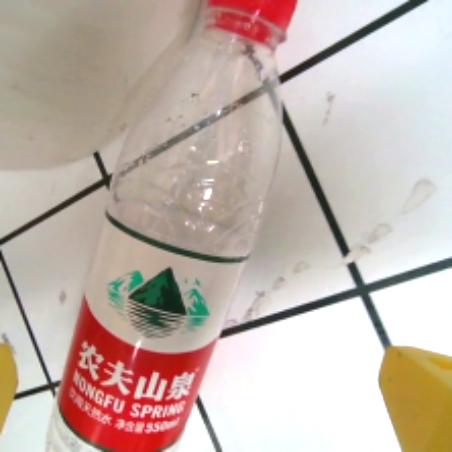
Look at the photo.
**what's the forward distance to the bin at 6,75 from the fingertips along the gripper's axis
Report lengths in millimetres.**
about 53 millimeters

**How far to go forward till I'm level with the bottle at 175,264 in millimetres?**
about 41 millimeters

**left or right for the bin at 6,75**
left

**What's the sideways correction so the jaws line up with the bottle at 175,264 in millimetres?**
7 millimeters to the left

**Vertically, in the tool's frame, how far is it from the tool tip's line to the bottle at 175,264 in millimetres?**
4 millimeters up

